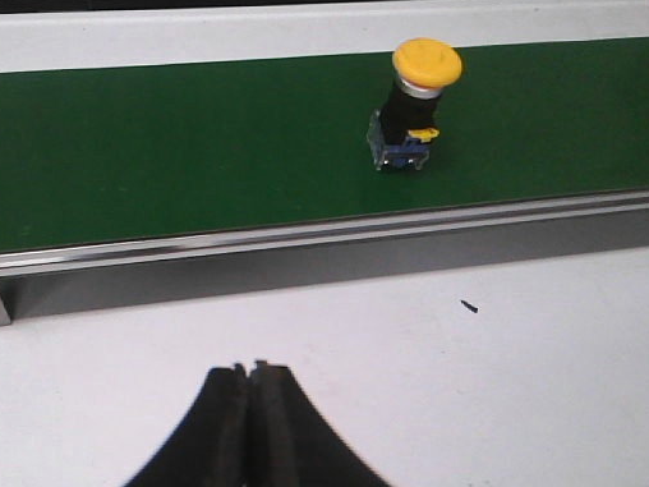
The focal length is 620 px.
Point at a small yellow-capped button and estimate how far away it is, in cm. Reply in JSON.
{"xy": [427, 63], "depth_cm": 34.8}
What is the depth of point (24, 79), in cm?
41.8
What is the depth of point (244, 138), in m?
0.404
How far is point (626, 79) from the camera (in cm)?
47.1
